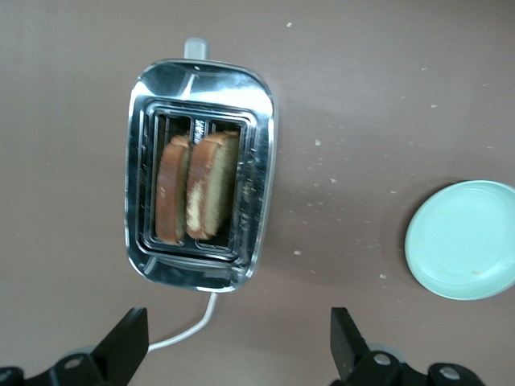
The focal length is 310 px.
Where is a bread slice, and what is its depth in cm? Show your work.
Pixel: (213, 165)
Opposite edges: (204, 239), (217, 132)
Span in pixels = sqrt((217 - 204)^2 + (239 - 132)^2) = 108 px
Physical span ≈ 10.8 cm
Depth = focal length * physical span / span in pixels = 310 * 10.8 / 108 = 31.0 cm
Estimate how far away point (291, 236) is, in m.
0.522
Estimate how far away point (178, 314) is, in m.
0.566
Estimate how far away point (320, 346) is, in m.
0.562
